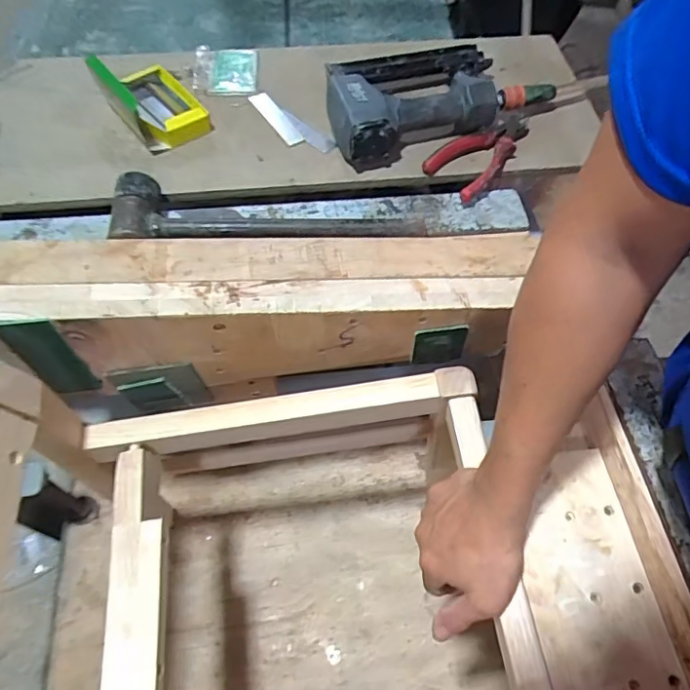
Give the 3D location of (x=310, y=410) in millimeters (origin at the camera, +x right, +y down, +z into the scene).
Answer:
(-35, 67, 556)

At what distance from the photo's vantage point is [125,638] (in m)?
0.48

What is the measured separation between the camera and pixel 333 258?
0.56 metres

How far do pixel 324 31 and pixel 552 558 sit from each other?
39.43 inches

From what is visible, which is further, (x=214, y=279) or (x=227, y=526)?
(x=227, y=526)

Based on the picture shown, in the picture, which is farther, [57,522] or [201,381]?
[57,522]

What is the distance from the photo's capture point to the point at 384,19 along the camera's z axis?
3.448ft

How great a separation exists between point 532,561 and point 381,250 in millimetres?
334

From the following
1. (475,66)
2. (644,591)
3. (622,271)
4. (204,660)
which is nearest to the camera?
(622,271)

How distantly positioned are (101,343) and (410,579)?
60.2 cm

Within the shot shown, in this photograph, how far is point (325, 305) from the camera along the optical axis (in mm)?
527

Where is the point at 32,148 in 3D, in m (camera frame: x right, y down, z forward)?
(-0.366, -0.230, 0.635)

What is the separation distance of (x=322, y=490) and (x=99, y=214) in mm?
569

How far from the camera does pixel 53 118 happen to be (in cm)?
67.5

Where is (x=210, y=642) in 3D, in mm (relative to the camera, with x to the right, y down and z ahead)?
(-205, 455, 828)

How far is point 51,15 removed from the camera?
1.01 meters

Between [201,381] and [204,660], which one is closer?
[201,381]

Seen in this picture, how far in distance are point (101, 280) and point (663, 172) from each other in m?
0.46

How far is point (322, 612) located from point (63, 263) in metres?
0.64

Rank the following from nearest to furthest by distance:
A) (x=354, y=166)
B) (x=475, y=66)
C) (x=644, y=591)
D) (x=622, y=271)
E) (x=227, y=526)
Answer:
(x=622, y=271) → (x=644, y=591) → (x=354, y=166) → (x=475, y=66) → (x=227, y=526)

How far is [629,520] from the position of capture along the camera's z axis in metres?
0.50

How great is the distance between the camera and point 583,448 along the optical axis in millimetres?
544

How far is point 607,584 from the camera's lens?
18.78 inches
